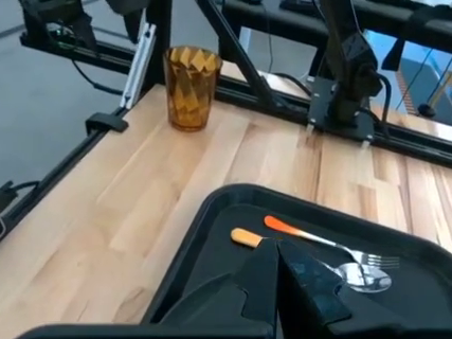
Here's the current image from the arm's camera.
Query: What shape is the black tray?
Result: Rectangular with rounded corners
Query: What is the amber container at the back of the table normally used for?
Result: Holding drinks
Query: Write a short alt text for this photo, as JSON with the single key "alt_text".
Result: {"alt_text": "A robot workspace with a wooden table, a dark tray of cutlery and an amber tumbler"}
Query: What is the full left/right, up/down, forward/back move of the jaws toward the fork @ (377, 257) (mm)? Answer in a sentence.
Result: Move the gripper 162 millimeters to the right, 181 millimeters down and 294 millimeters forward.
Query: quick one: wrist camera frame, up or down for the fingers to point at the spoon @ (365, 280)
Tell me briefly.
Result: Down.
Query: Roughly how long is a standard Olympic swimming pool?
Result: An Olympic swimming pool is 50 metres long.
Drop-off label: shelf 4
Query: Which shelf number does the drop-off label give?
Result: Shelf 4
